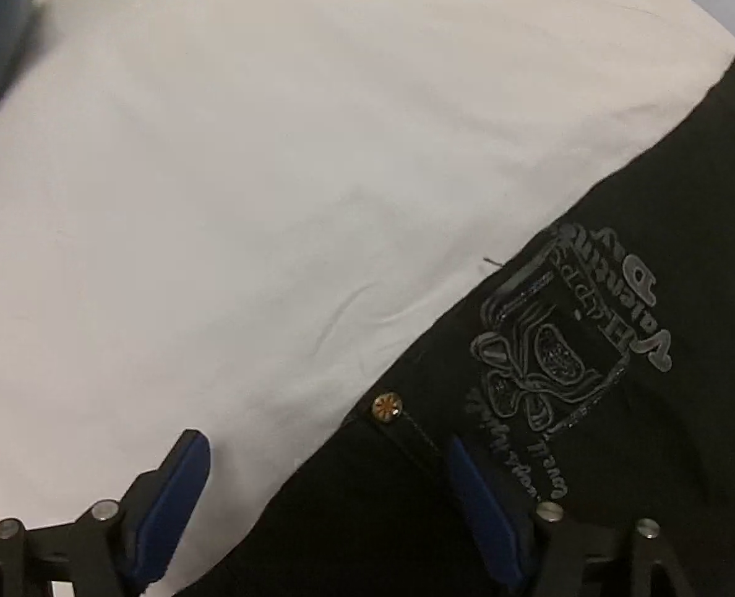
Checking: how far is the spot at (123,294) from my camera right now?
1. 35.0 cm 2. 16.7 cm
2
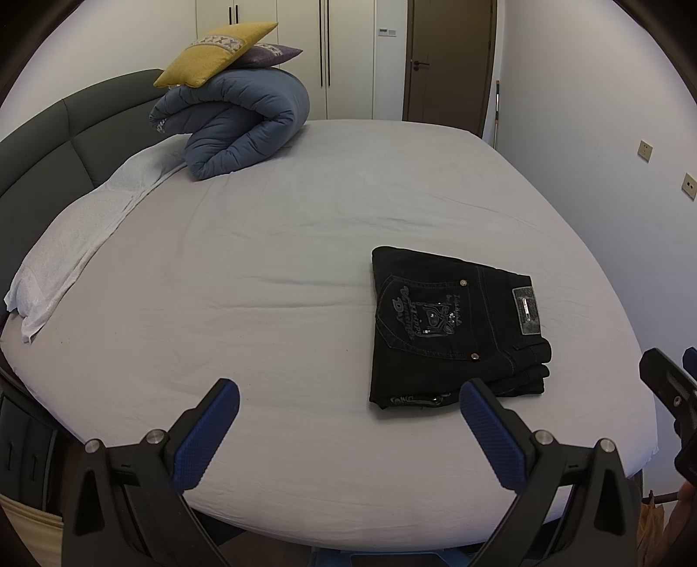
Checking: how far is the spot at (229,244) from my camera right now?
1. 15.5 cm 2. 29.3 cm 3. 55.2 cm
3
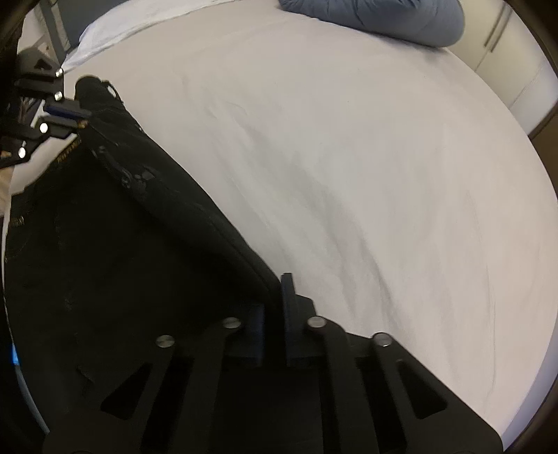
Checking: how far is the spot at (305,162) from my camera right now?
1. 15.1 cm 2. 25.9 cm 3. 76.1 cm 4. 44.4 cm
1
